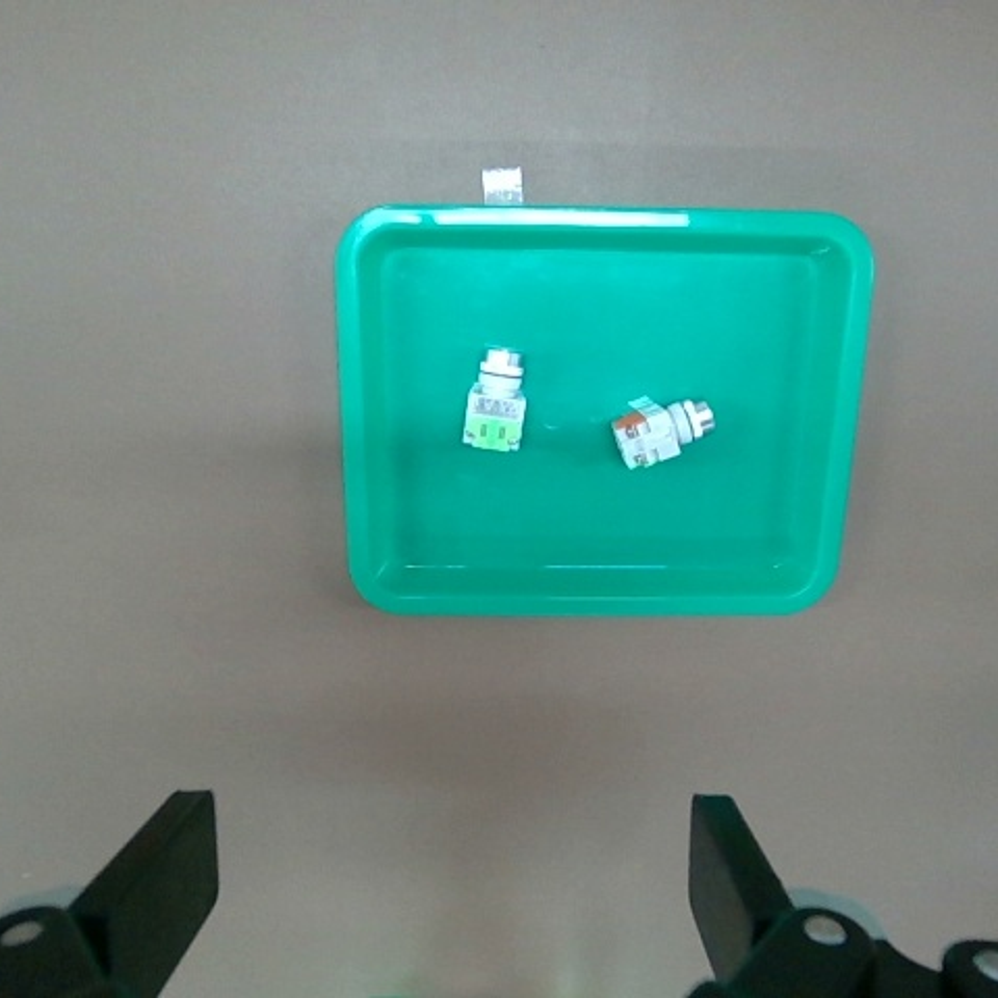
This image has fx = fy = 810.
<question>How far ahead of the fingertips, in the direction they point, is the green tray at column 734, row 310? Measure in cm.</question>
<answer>37.9</answer>
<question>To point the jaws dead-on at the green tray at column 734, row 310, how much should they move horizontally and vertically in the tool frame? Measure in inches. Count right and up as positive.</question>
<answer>[6.2, 6.3]</answer>
